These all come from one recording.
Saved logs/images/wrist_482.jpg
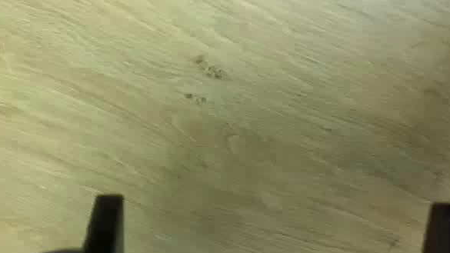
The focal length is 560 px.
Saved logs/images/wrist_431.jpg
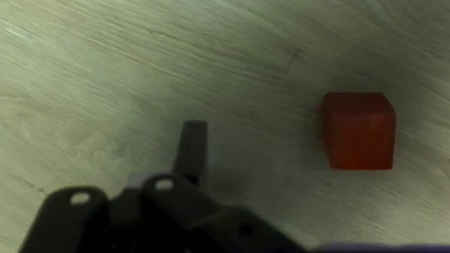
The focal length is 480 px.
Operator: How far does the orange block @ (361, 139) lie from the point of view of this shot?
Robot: I'd estimate 11.3 inches.
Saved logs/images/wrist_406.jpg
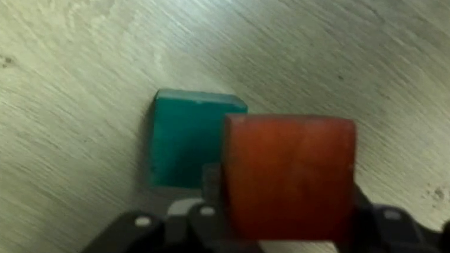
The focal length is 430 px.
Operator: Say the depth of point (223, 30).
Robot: It's 11.0 inches away.
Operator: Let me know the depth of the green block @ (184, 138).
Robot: About 8.8 inches from the camera.
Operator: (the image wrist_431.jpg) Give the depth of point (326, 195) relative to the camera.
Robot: Looks like 13.8 inches.
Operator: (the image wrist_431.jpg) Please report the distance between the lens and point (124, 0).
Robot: It's 12.4 inches away.
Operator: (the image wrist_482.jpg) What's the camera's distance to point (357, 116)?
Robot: It's about 17.3 inches away.
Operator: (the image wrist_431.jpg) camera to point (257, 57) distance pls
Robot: Its depth is about 12.6 inches.
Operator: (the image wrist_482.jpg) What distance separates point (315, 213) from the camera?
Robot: Somewhere near 18.3 inches.
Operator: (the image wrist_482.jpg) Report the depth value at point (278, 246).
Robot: Roughly 18.9 inches.
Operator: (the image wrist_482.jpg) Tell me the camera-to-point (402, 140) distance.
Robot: Around 17.3 inches.
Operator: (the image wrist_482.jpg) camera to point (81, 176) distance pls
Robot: Around 19.2 inches.
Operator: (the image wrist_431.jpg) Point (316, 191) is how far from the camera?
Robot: It's about 13.8 inches away.
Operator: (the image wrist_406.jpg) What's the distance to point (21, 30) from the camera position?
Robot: The depth is 10.4 inches.
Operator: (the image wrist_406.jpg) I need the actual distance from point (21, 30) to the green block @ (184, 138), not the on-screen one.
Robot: Around 5.2 inches, point to point.
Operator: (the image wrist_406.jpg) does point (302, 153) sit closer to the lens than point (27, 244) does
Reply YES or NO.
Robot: YES.
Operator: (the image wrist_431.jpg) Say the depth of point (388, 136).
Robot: Approximately 11.2 inches.
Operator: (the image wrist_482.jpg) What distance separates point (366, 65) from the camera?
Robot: 16.9 inches.
